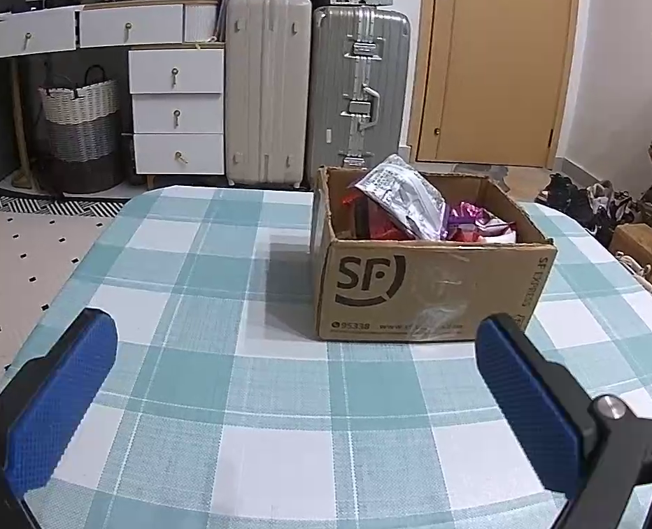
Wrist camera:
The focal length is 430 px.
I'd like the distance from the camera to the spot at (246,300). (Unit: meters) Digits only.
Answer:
0.44
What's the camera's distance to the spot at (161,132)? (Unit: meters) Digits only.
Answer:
1.54
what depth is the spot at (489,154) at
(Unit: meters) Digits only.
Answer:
2.36
